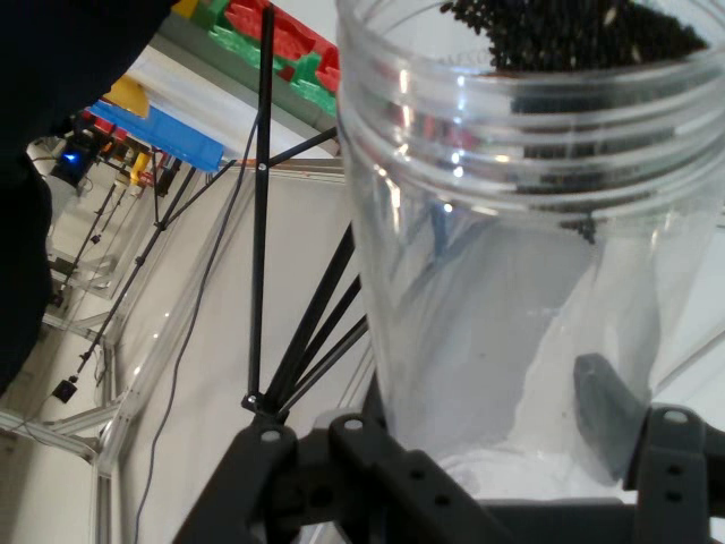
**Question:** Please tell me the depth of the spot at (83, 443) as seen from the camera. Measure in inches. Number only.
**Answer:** 135.3

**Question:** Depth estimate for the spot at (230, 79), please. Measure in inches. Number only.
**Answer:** 42.9

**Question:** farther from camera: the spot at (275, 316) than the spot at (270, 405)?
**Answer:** yes

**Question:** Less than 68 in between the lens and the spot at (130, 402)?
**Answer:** no

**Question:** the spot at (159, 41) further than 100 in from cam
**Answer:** no

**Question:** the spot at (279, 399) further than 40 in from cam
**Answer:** no

